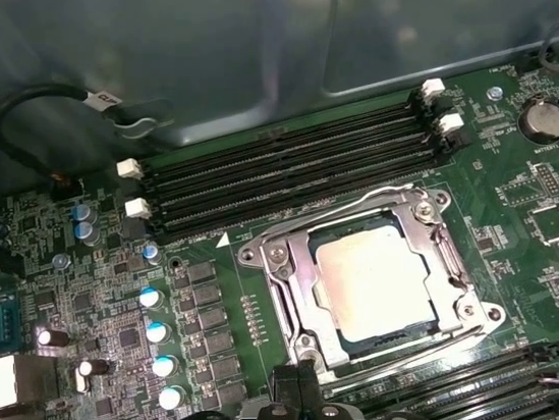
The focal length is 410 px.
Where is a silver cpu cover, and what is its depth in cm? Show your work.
Location: (391, 276)
Edge pixels: (277, 319), (458, 256)
Apparent span = √((458 - 277)² + (319 - 256)²) = 192 px
Actual span ≈ 8.3 cm
Distance = focal length · actual span / apparent span = 410 · 8.3 / 192 = 17.7 cm
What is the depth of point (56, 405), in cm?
16.2
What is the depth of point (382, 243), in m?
0.175
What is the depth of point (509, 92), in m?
0.210
